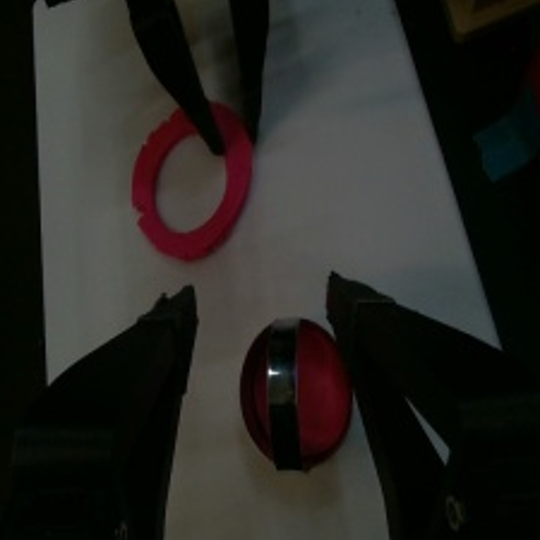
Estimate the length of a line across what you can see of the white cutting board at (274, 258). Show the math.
True span ~ 28.3 cm
Endpoints: (43, 268), (470, 250)
Span in the image = sqrt((470 - 43)**2 + (268 - 250)**2) = 427 px
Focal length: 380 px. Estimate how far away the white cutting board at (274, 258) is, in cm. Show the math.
Depth = focal length * true span / span in the image = 380 * 28.3 / 427 = 25.2 cm
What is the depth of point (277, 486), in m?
0.208
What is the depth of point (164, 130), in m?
0.271
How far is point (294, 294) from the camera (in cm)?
22.6
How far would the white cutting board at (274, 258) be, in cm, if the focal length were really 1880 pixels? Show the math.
Depth = focal length * true span / span in the image = 1880 * 28.3 / 427 = 124.6 cm
